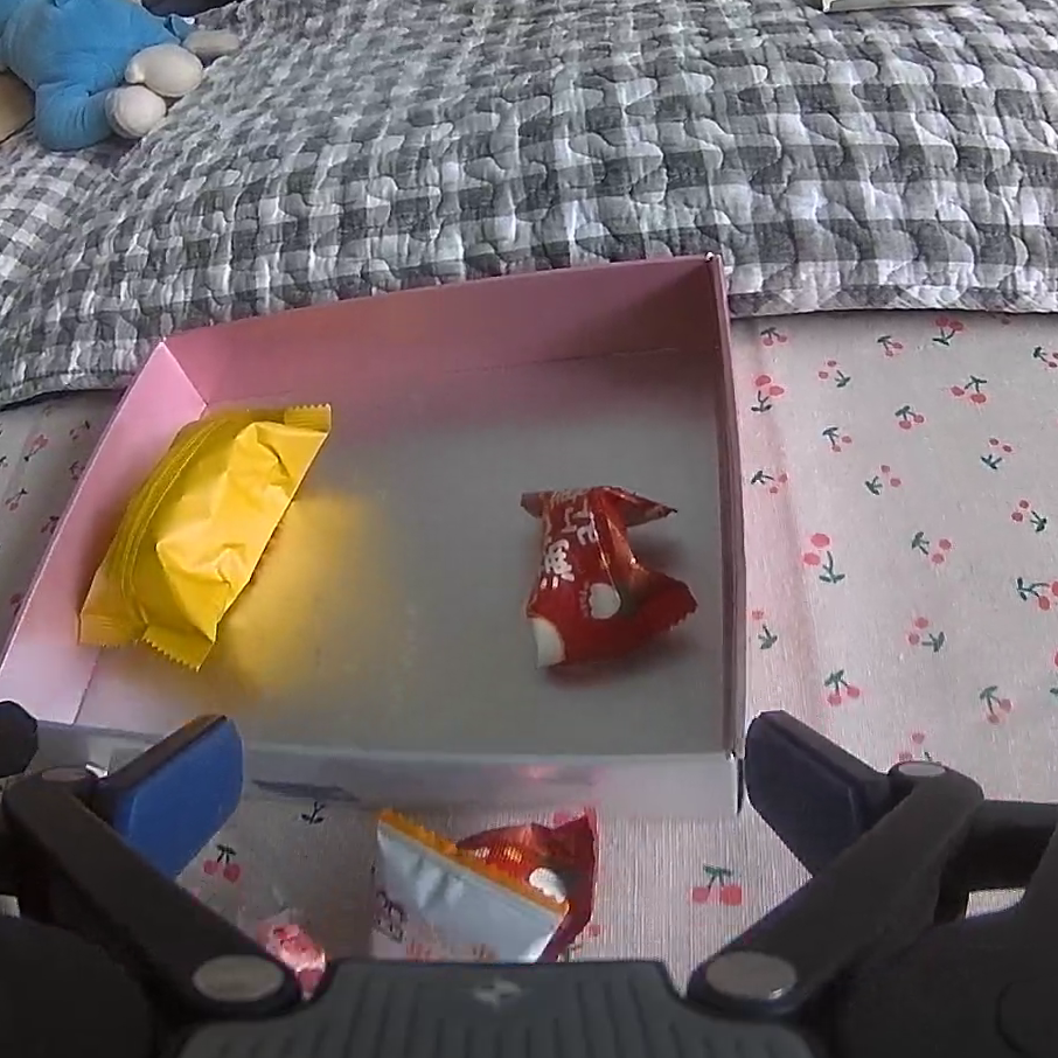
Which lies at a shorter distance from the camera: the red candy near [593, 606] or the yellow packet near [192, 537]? The red candy.
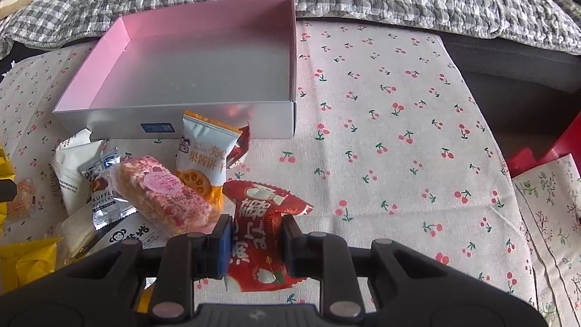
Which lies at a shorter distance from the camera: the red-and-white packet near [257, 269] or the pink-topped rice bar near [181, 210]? The red-and-white packet.
